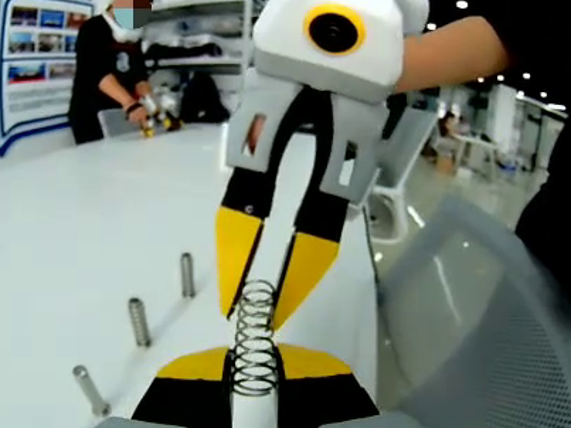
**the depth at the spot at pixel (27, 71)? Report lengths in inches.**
56.4 inches

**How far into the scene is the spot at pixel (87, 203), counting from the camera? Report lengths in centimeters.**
54.1 centimeters

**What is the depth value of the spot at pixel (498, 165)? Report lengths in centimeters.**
468.2 centimeters

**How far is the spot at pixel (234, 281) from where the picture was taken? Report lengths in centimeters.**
12.6 centimeters

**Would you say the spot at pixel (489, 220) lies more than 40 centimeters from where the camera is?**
nope

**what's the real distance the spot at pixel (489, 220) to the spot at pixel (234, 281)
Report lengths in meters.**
0.282 meters

